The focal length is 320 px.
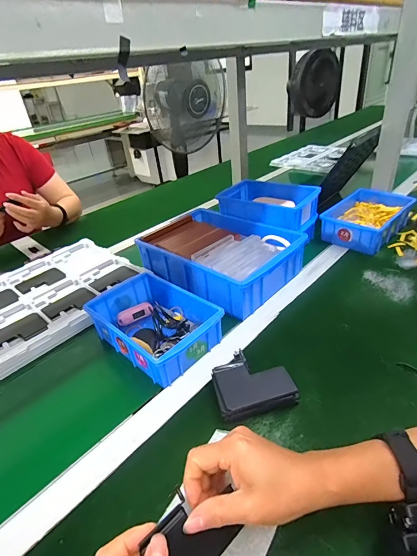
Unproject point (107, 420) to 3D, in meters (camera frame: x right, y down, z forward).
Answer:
(-0.177, 0.248, 0.564)

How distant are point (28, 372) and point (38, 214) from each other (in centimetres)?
43.0

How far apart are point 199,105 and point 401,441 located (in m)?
1.355

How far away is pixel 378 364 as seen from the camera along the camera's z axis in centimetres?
44.8

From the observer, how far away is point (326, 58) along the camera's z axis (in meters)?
1.656

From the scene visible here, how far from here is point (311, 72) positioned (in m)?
1.712

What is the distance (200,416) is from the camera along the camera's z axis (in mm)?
397

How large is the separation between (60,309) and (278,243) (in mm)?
427

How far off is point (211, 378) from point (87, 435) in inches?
10.92

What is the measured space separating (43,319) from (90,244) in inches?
10.77

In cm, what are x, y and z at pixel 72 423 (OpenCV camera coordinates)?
(-22.9, 24.5, 54.5)

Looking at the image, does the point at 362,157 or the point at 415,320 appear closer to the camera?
the point at 415,320

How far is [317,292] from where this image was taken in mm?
602

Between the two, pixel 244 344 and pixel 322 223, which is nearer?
pixel 244 344

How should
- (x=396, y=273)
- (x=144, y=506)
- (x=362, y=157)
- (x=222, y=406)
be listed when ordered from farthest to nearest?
(x=362, y=157) > (x=396, y=273) > (x=222, y=406) > (x=144, y=506)

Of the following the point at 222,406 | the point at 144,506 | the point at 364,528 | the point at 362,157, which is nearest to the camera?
the point at 364,528

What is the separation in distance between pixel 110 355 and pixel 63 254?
322 millimetres

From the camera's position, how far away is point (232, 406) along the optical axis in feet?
1.260

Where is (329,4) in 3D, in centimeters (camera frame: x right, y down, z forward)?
(15.9, -36.0, 42.5)

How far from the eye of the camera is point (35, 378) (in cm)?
52.3

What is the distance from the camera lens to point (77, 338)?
1.809 ft

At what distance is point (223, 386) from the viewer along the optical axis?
41.0 centimetres
